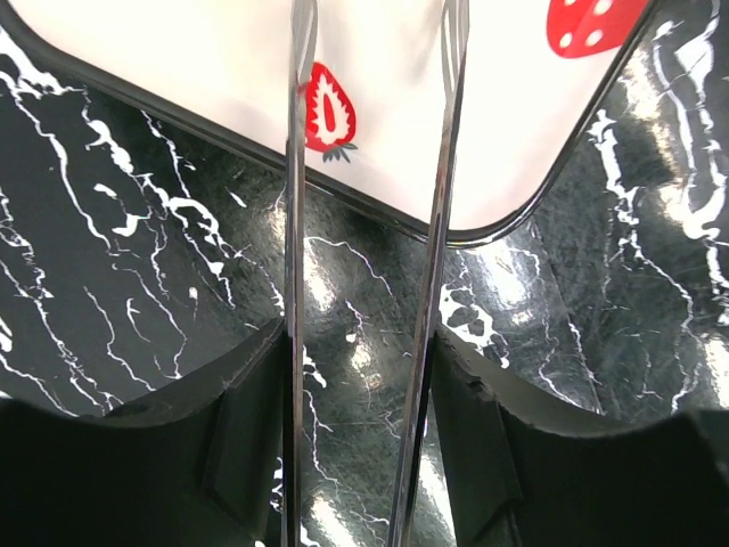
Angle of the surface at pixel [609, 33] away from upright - 53 degrees
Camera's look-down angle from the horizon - 71 degrees
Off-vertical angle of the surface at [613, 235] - 90 degrees
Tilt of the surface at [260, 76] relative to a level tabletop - 2 degrees
